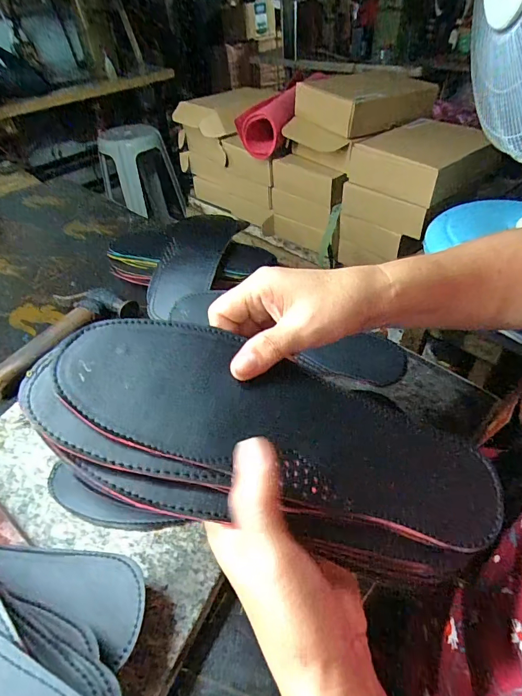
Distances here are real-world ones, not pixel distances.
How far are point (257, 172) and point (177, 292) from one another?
70.5 centimetres

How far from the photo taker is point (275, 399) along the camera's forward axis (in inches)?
9.55

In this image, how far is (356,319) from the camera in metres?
0.259

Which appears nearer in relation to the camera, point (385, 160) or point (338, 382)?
point (338, 382)

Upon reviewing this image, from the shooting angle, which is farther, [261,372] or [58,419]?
[261,372]

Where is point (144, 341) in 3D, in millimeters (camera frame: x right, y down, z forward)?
(-75, -4, 252)

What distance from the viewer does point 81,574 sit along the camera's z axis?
0.835 feet

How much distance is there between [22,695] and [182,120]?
1.324 meters

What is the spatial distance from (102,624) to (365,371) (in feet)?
1.005

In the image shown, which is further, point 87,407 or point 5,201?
point 5,201

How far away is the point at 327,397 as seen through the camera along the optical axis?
250 millimetres

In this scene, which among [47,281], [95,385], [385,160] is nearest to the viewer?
[95,385]

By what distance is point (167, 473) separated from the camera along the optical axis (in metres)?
0.205

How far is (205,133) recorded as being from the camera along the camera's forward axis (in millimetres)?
1134

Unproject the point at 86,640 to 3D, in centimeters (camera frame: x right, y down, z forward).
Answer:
(-9.7, 16.2, 21.7)

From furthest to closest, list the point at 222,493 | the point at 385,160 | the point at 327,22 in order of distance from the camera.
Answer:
the point at 327,22 > the point at 385,160 > the point at 222,493

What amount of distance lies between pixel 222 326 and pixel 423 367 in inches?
9.79

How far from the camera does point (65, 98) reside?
199.5 centimetres

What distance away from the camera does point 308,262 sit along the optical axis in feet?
3.673

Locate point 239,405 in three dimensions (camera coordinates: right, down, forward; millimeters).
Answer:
(-13, 35, 235)

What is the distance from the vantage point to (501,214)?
0.729 metres

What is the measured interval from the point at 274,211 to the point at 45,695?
3.561 ft

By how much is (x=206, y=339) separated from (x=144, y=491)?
3.97 inches
